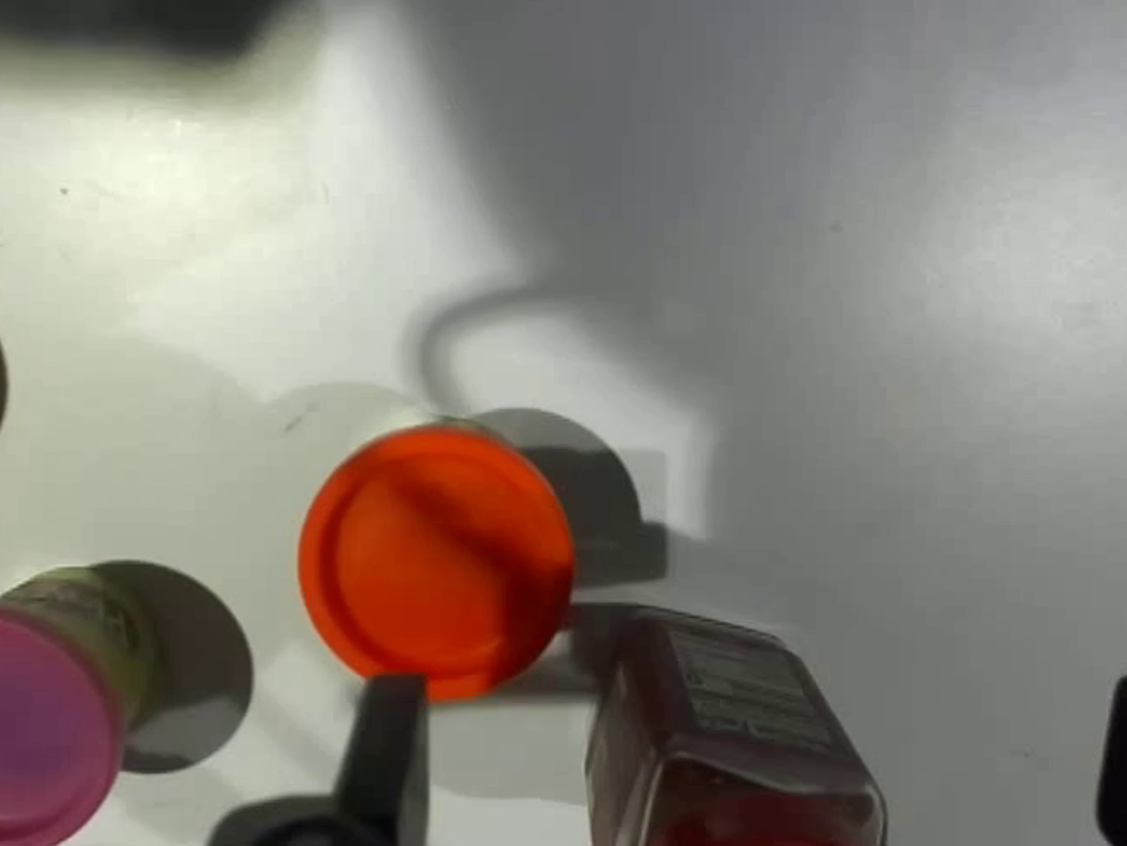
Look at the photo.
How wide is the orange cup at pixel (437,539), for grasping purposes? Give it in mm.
50
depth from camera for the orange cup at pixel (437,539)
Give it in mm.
233
